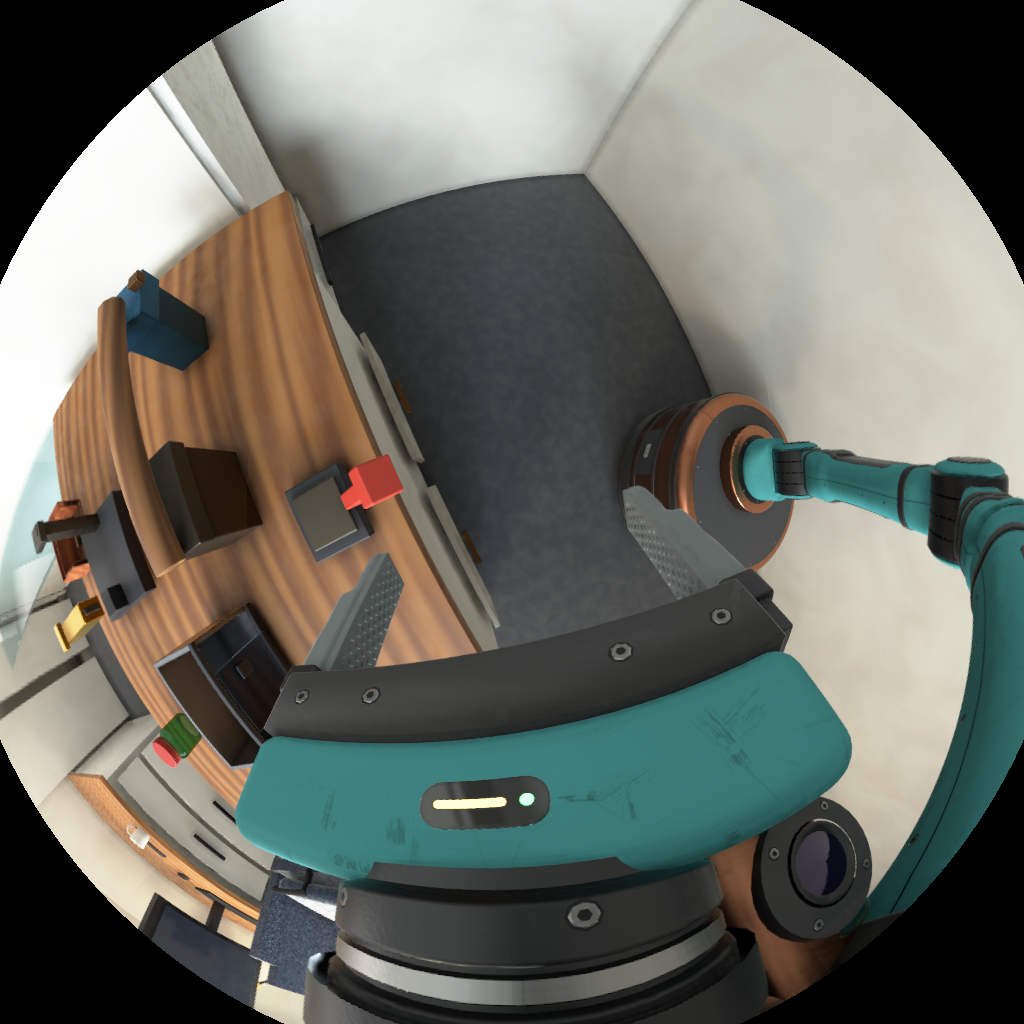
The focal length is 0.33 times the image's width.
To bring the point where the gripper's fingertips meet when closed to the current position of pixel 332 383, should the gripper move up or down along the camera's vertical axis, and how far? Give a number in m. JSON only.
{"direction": "up", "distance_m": 0.155}

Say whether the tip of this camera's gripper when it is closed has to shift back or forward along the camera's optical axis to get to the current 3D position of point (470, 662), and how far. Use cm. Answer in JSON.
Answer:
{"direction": "back", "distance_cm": 9.0}

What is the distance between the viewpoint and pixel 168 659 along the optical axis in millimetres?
188

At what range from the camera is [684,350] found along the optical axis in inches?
49.09

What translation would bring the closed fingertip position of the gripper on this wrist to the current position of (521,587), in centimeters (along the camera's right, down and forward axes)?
(3.7, 26.4, 106.5)

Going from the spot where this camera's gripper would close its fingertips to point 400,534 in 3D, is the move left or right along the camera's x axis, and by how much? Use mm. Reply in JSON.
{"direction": "left", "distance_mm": 117}

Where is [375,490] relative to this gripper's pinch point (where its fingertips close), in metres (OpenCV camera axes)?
(-0.105, -0.030, 0.099)

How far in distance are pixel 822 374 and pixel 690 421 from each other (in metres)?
0.576

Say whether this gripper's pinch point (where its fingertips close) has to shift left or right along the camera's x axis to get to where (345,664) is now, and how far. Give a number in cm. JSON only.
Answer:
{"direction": "left", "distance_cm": 5.2}

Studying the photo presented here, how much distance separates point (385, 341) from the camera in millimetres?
1043

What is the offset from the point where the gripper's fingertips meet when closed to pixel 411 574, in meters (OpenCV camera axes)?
(-0.108, 0.055, 0.202)

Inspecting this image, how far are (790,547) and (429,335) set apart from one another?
5.728 feet

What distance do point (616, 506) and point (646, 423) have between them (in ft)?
1.110

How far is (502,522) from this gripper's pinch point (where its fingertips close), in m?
1.030

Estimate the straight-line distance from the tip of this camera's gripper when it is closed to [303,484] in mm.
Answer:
263

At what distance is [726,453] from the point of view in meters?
0.797

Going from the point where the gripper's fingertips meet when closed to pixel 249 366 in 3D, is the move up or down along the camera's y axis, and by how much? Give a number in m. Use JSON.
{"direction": "up", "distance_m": 0.188}

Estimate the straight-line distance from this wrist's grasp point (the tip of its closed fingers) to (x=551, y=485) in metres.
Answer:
1.062

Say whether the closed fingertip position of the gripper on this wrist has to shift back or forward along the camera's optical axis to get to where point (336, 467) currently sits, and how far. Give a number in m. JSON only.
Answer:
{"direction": "forward", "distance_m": 0.155}

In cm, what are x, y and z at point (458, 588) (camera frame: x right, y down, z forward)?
(-11.4, 16.3, 70.3)
